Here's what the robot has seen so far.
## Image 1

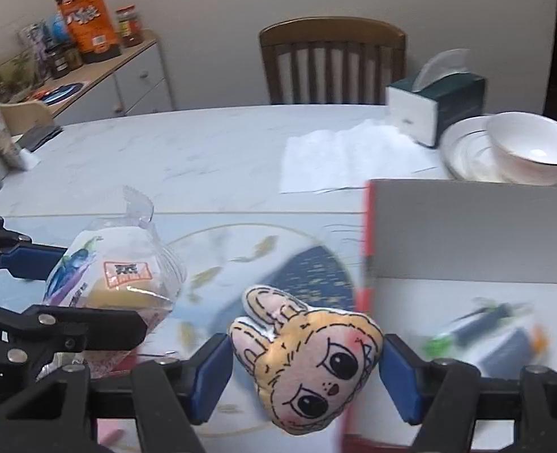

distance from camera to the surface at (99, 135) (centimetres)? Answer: 76 cm
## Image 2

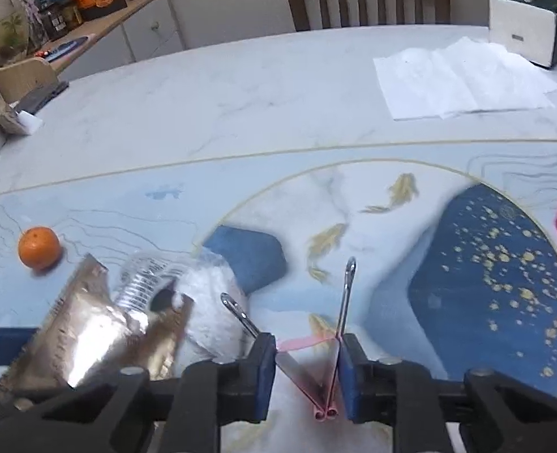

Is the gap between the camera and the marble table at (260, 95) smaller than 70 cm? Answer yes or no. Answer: yes
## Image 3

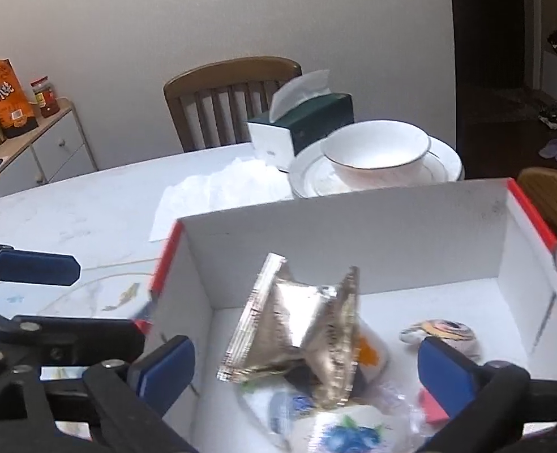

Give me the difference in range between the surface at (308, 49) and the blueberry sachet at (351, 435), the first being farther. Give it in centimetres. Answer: 101 cm
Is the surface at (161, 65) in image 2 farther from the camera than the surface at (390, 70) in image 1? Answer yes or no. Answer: no
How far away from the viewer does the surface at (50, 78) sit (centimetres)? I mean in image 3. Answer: 127 cm
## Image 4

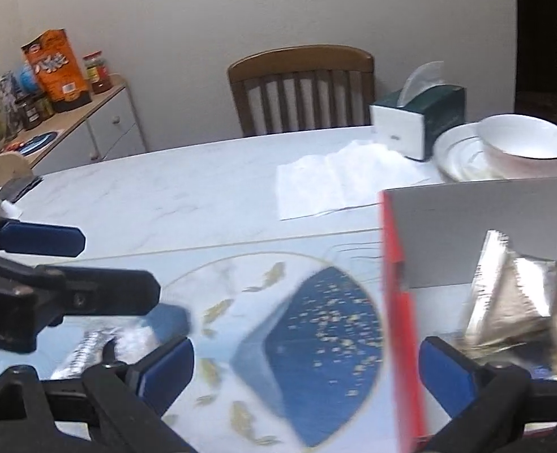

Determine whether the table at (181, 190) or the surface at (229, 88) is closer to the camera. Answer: the table at (181, 190)
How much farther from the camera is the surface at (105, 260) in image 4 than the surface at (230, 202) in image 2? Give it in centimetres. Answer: 18 cm
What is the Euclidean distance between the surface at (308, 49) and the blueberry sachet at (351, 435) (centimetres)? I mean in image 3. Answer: 121 cm
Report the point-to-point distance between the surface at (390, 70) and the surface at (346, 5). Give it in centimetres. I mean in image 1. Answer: 25 cm
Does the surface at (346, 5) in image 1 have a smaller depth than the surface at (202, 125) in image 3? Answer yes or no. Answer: yes
